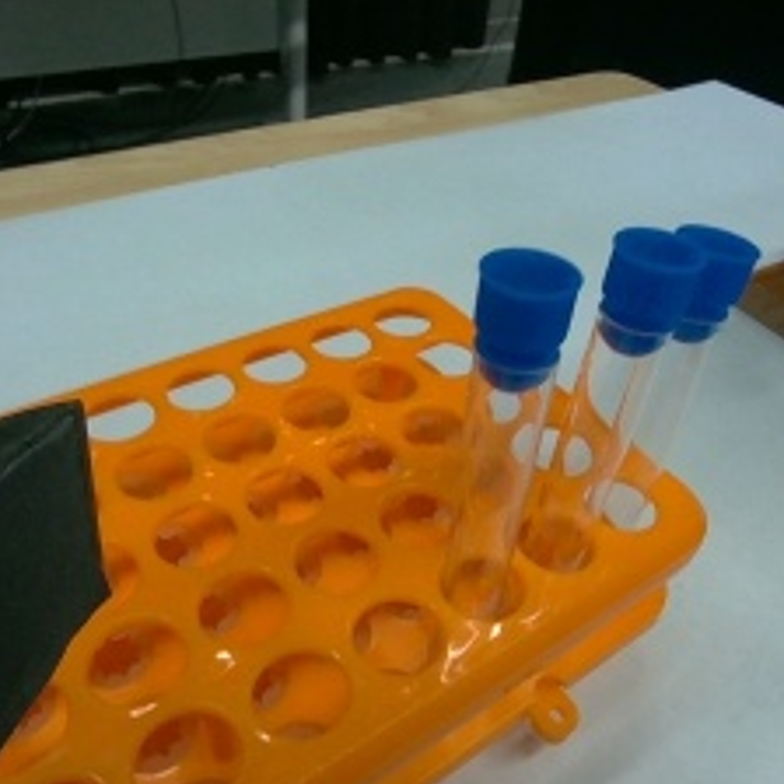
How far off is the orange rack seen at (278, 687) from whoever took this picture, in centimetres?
Its depth is about 14.6 centimetres.
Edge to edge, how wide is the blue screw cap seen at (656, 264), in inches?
0.6 inches, roughly.
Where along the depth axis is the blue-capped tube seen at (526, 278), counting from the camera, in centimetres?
Maybe 12.2 centimetres.
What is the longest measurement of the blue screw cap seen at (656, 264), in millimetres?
My estimate is 22 millimetres.
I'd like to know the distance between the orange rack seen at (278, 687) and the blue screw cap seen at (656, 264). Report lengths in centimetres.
Looks like 10.5 centimetres.
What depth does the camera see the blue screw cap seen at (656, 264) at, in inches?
Somewhere near 5.1 inches.
